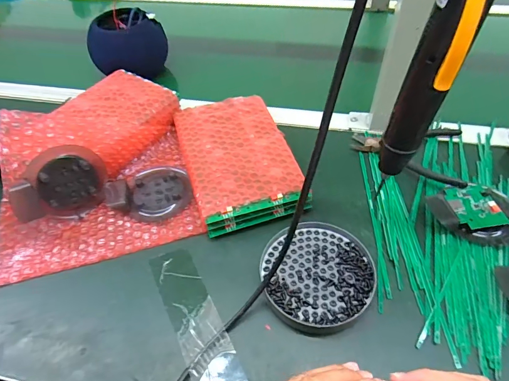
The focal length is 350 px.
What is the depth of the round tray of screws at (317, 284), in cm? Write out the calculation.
Edges: (260, 278), (377, 278)
Actual size ≈ 12.2 cm
Size in the image = 377 - 260 = 117 px
Depth = focal length × actual size / size in the image = 350 × 12.2 / 117 = 36.5 cm
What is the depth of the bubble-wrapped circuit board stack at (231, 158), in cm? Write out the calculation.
Edges: (225, 99), (262, 222)
Actual size ≈ 17.0 cm
Size in the image = √((262 - 225)² + (222 - 99)²) = 128 px
Depth = focal length × actual size / size in the image = 350 × 17.0 / 128 = 46.5 cm
